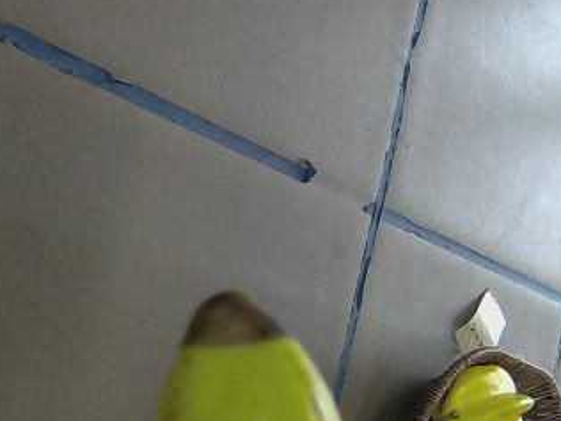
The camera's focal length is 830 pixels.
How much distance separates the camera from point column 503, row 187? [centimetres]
Approximately 79.0 cm
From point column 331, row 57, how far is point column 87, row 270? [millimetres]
Approximately 240 mm
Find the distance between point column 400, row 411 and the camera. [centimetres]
Approximately 67.8 cm
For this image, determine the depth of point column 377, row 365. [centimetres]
Approximately 64.6 cm
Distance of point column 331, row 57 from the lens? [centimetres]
Approximately 56.9 cm
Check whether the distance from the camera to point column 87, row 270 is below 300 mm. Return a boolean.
False
